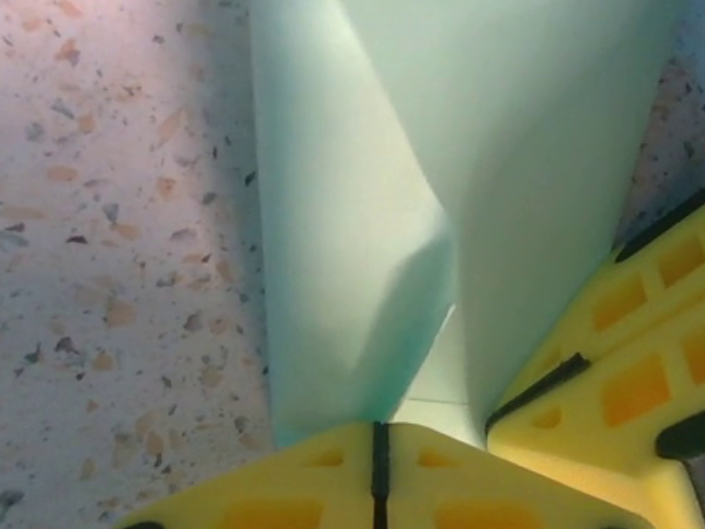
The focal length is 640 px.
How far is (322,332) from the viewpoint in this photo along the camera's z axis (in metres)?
0.10

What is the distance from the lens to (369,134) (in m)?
0.10

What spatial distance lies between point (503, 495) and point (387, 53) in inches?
2.46

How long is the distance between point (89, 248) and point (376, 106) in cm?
4.5

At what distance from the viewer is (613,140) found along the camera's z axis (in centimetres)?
11.3

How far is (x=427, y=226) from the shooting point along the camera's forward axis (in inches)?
3.95

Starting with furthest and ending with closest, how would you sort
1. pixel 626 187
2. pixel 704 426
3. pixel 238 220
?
pixel 626 187
pixel 238 220
pixel 704 426

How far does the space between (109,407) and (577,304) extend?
0.08 meters

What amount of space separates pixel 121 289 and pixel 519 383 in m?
0.06

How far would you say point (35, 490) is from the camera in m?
0.09

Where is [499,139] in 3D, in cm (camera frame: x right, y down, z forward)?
(2.4, -2.1, 10.3)

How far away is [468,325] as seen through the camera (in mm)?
106

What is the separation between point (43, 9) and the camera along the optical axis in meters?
0.08

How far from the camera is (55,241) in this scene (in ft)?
0.28

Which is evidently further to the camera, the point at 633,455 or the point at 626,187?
the point at 626,187

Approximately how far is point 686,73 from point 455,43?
0.05 m

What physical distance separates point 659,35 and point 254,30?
2.96 inches

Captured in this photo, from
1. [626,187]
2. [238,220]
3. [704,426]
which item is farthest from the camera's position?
[626,187]

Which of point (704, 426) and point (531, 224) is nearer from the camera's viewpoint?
point (704, 426)

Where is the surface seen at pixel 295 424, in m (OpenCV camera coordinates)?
(-0.008, 0.024, 0.098)

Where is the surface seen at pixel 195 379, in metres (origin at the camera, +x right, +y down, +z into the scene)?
(-0.022, 0.016, 0.093)

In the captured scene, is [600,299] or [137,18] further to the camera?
[600,299]

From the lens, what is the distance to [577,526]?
6.3cm
